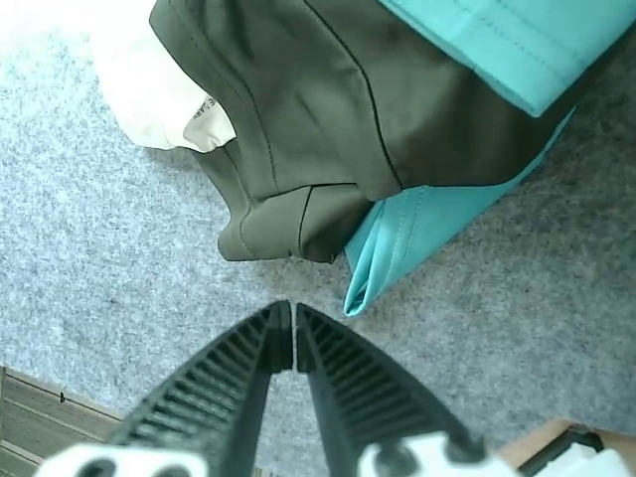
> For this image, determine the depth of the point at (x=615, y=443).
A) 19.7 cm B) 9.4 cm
A) 19.7 cm
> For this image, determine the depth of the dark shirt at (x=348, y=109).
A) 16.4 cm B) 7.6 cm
A) 16.4 cm
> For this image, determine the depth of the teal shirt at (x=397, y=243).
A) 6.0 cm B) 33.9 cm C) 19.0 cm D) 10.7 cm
C) 19.0 cm
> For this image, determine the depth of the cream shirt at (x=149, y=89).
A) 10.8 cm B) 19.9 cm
B) 19.9 cm
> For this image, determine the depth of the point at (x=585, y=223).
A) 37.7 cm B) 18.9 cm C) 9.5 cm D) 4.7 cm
B) 18.9 cm
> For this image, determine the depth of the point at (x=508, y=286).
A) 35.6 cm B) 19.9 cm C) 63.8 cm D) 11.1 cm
B) 19.9 cm
